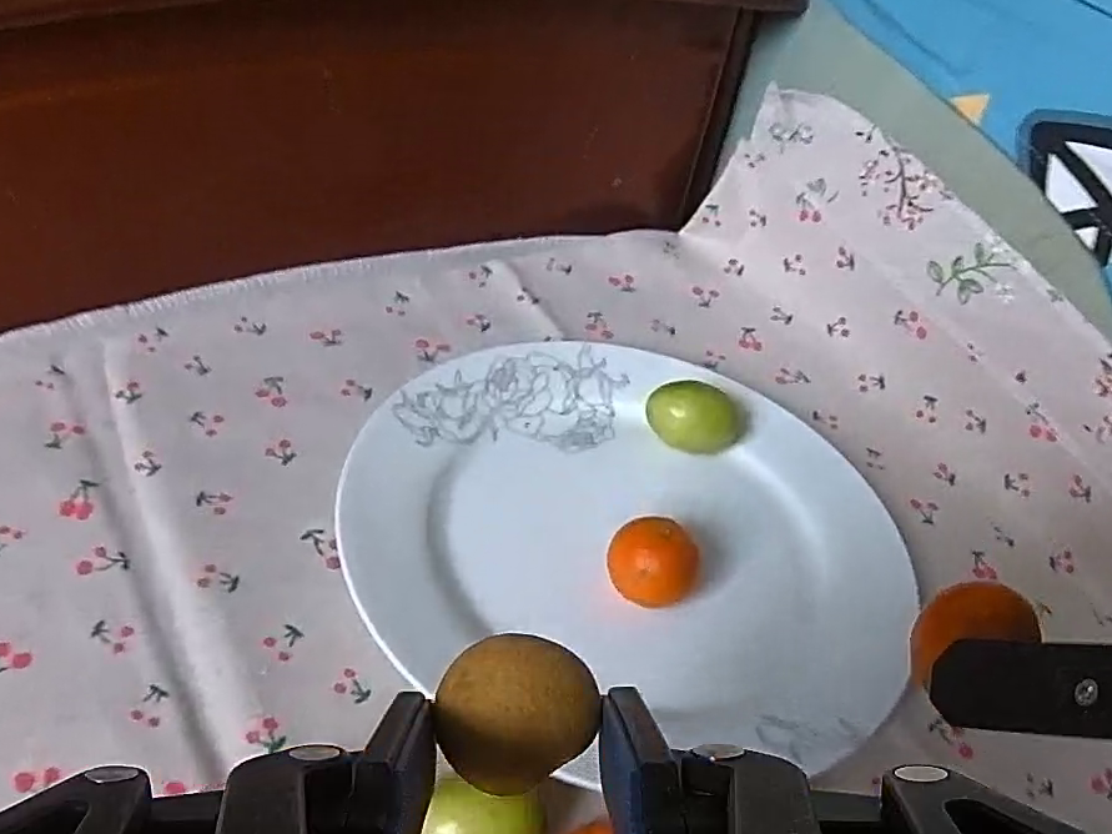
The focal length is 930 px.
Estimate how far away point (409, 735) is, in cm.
13.5
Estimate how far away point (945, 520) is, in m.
0.372
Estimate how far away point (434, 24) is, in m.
0.345
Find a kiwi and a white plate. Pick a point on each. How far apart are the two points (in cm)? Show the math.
Kiwi: at (512, 704), depth ≈ 14.9 cm
White plate: at (492, 478), depth ≈ 33.4 cm
Difference in the image plane ≈ 4.0 cm
Depth difference = 33.4 − 14.9 = 18.5 cm
Distance = √(difference in the image plane² + depth difference²) = √(4.0² + 18.5²) = 18.9 cm
